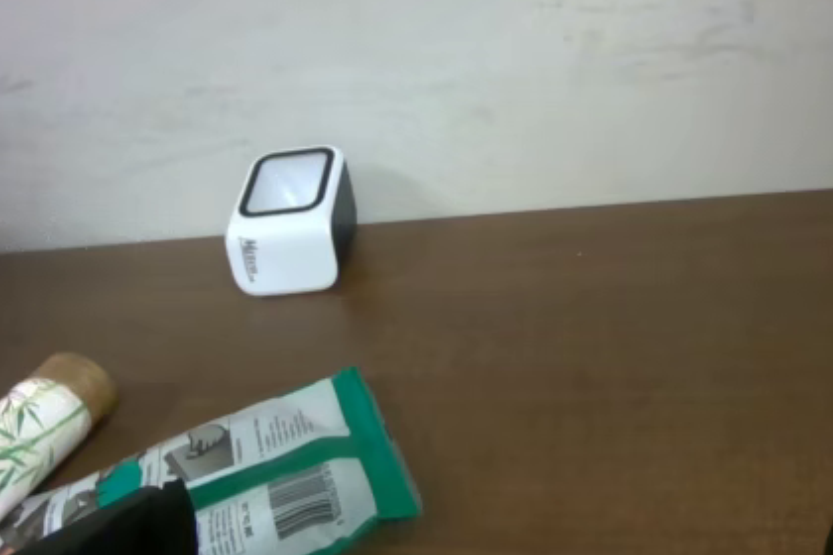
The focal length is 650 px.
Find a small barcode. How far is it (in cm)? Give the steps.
Pixel: (304, 502)
Edges: (272, 512), (332, 492)
Apparent size = √((332 - 272)² + (512 - 492)²) = 63 px
True size ≈ 3.0 cm
Depth = focal length × true size / apparent size = 650 × 3.0 / 63 = 31.0 cm
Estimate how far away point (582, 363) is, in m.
0.406
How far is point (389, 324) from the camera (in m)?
0.477
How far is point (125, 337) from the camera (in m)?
0.511
